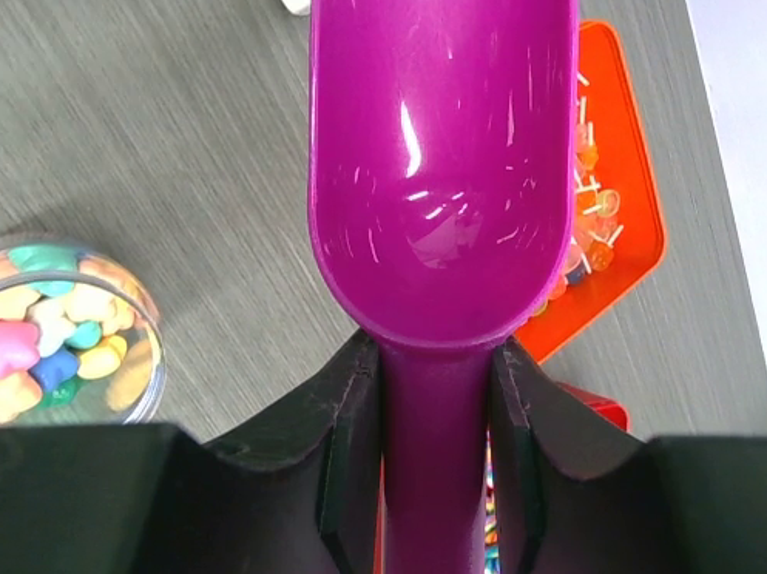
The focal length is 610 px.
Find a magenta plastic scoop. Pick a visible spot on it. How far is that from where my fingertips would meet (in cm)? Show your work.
Where the fingertips would meet: at (438, 341), depth ≈ 14.9 cm
Magenta plastic scoop: at (445, 2), depth ≈ 12.9 cm
Ahead = object depth - fingertip depth = 12.9 - 14.9 = -2.0 cm
Right of the fingertips ≈ 0.2 cm
Down from the fingertips ≈ -7.5 cm
Straight-line distance = sqrt(ahead^2 + right^2 + down^2) = sqrt((-2.0)^2 + 0.2^2 + (-7.5)^2) = 7.8 cm
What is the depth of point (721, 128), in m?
0.573
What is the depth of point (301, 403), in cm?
9.4
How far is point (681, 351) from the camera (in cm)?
58.0
